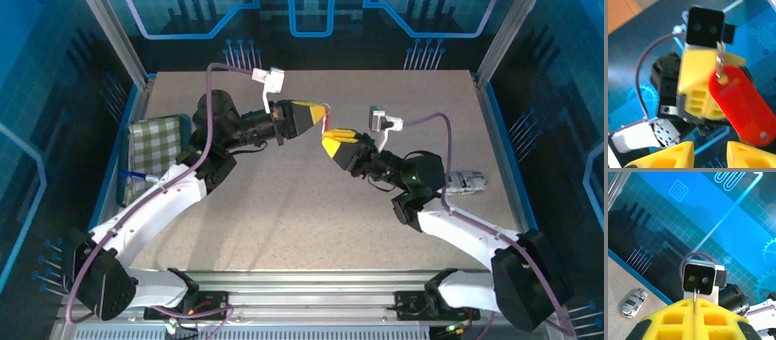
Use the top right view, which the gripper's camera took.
### In the end effector's frame, what's the up/down move from the current aim to the red oval tag at x=744, y=106?
Up by 2.4 centimeters.

### Relative to the TCP, is the red oval tag at x=744, y=106 off to the right? Write 1 for yes and 0 for no.
1

### Tell me the distance from the camera to the red oval tag at x=744, y=106.
9.2 centimeters.

